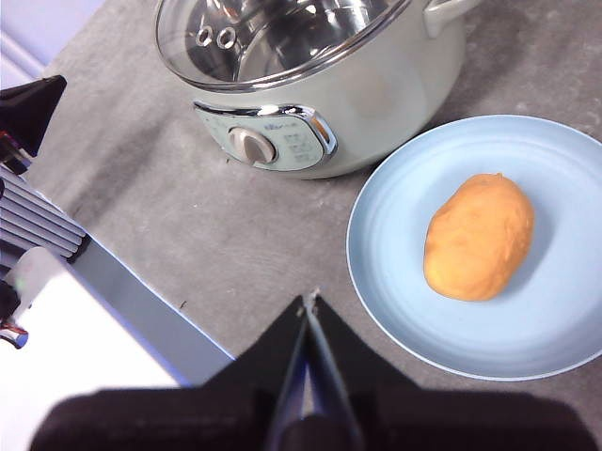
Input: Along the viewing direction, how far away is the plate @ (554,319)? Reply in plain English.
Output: Approximately 10.8in.
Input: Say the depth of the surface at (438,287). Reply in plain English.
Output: It's roughly 10.8in from the lens.
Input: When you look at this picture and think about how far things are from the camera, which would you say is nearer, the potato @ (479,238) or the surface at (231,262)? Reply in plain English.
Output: Should be the potato @ (479,238).
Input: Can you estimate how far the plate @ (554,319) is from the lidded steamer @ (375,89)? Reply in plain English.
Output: roughly 7.6in
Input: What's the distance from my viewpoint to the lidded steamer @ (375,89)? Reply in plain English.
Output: I'd estimate 11.8in.
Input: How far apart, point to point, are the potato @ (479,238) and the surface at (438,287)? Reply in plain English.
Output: I'd say 1.6in.
